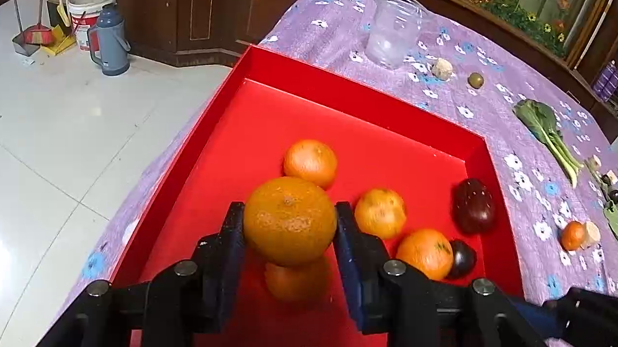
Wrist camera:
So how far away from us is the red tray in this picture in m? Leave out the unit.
0.242
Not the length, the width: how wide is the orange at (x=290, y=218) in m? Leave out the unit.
0.033
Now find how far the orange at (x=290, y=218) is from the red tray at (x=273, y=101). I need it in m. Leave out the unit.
0.154
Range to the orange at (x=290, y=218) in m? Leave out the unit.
0.099
